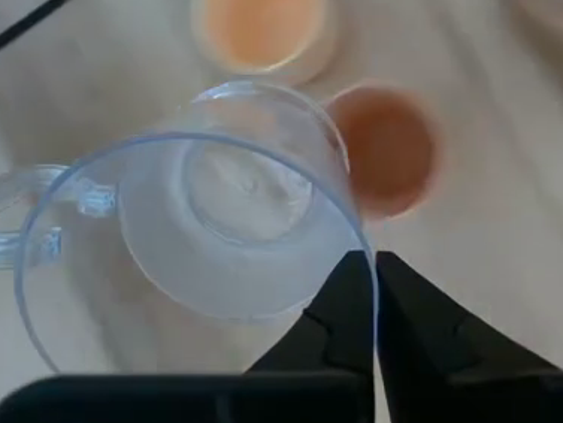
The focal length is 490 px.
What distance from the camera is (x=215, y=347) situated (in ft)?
1.460

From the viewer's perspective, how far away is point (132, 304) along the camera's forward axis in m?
0.466

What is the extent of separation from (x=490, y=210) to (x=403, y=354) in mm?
322

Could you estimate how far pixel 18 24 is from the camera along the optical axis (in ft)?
1.553

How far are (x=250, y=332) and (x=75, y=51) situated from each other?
30.2cm

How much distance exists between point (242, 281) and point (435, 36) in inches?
11.65

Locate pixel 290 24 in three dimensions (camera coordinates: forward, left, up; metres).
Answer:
(0.388, -0.008, 0.152)

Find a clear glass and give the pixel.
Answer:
(220,218)

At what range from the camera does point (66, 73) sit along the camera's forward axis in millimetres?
463

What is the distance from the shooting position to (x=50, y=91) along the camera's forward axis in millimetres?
471

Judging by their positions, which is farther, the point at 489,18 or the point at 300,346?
the point at 489,18

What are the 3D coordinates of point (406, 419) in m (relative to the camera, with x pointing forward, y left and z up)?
(0.076, -0.020, -0.033)

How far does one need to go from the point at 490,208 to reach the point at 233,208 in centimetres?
27.4

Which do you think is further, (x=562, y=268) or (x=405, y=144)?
(x=562, y=268)

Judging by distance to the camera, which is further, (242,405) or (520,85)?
(520,85)

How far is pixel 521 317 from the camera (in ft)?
1.195

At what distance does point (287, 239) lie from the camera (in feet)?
0.499

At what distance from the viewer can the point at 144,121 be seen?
0.445 meters
